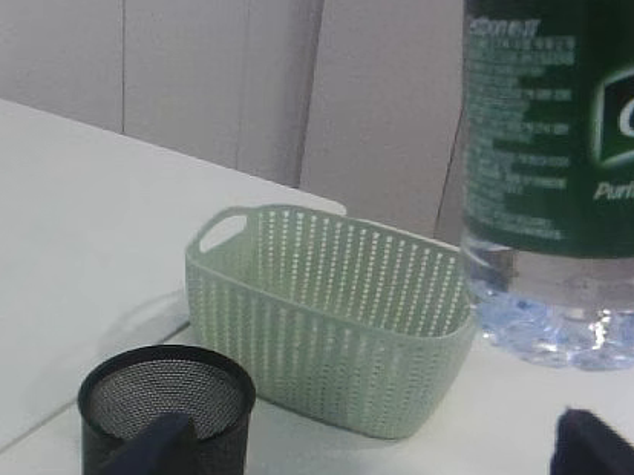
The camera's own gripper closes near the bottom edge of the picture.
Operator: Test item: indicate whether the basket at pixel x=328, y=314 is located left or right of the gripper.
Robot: Left
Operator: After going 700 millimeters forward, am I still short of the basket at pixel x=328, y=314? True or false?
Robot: False
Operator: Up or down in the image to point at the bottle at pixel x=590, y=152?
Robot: Up
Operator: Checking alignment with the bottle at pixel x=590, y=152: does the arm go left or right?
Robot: Right
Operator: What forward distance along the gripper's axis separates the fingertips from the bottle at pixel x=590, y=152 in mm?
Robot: 52 millimeters
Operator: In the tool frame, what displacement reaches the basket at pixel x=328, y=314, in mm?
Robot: Left 24 millimeters, then down 126 millimeters, then forward 329 millimeters
